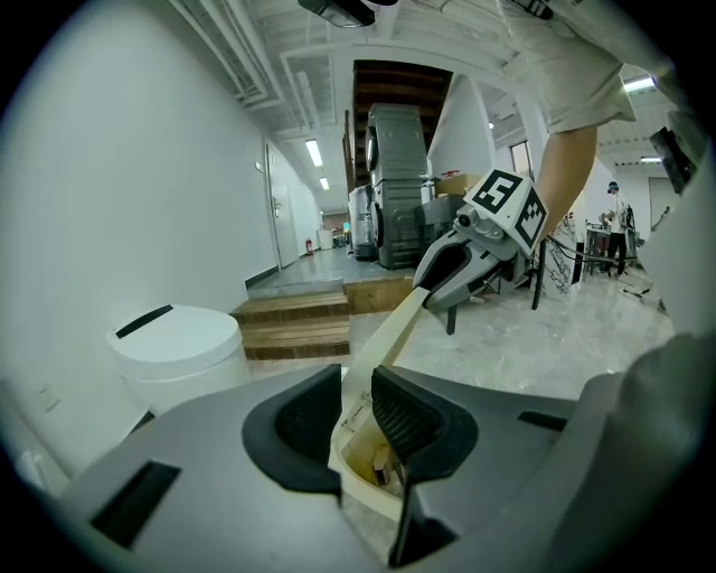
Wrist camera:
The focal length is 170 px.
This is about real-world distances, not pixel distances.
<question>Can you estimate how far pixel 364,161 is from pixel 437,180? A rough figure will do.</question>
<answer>1.4 m</answer>
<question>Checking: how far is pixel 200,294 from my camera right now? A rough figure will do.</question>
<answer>1.0 m</answer>
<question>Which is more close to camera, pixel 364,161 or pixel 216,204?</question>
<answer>pixel 216,204</answer>
